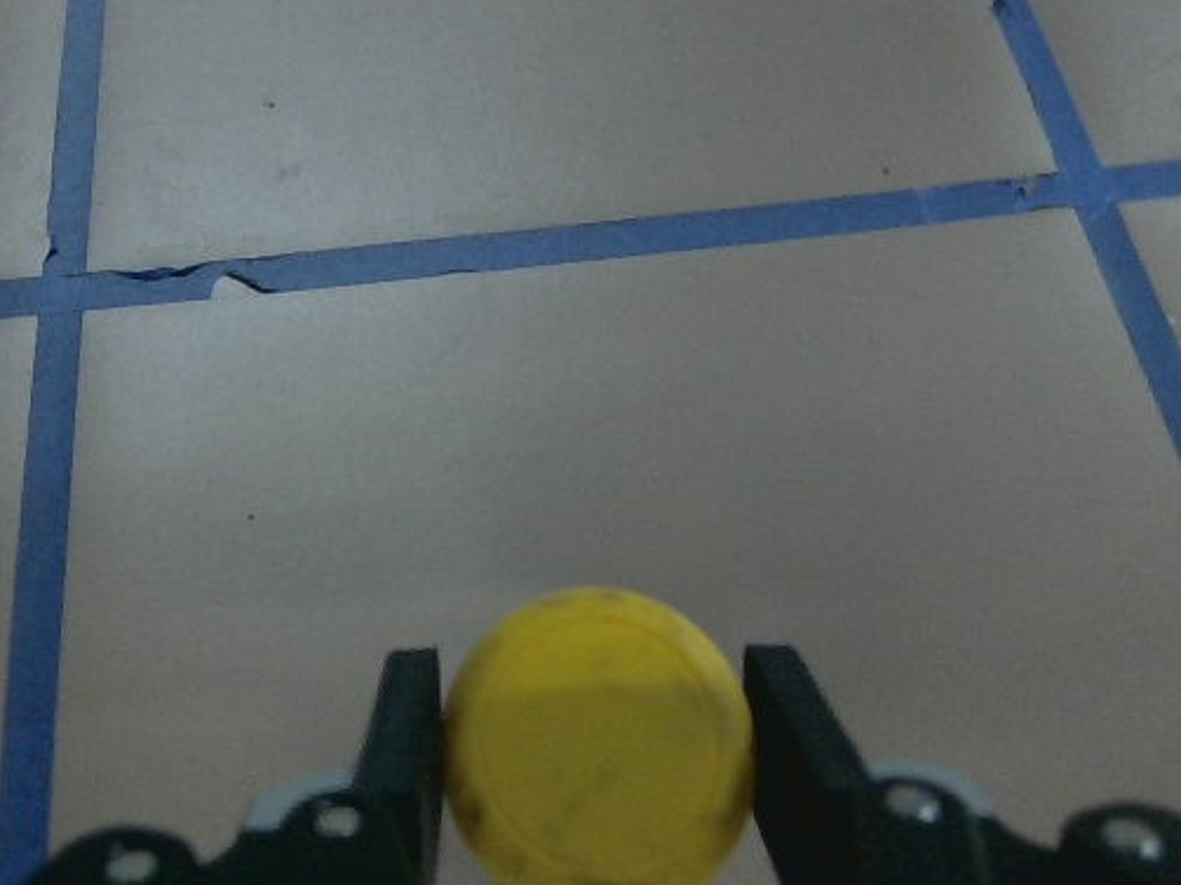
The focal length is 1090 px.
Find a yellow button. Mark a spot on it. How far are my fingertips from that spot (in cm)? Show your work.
Where the fingertips would meet: at (592, 722), depth ~ 16.0 cm
Yellow button: at (602, 757), depth ~ 13.4 cm
Ahead = object depth - fingertip depth = 13.4 - 16.0 = -2.6 cm
Right of the fingertips ~ -0.1 cm
Down from the fingertips ~ -0.5 cm
Total distance = sqrt(ahead**2 + right**2 + down**2) = sqrt((-2.6)**2 + (-0.1)**2 + (-0.5)**2) = 2.6 cm
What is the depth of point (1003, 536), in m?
0.220
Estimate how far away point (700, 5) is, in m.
0.287
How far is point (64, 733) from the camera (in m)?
0.209
